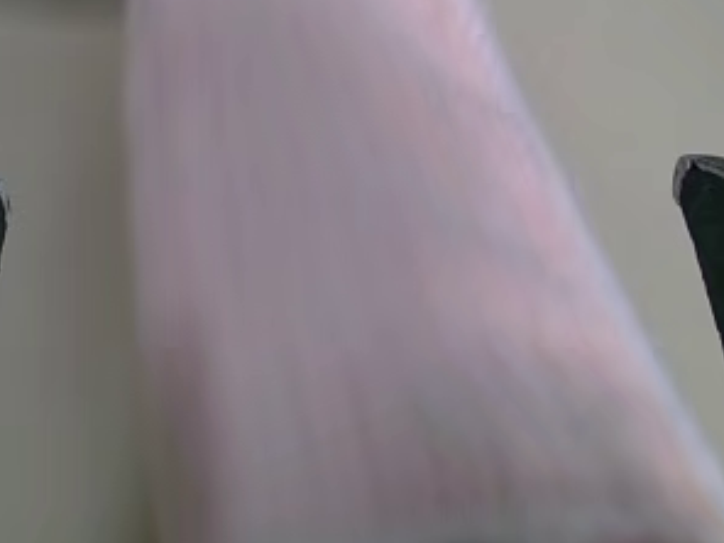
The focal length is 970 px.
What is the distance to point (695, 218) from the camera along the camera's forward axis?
0.106 metres

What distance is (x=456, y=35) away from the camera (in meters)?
0.270

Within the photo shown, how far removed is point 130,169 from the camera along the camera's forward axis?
21.0cm

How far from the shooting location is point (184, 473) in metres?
0.170
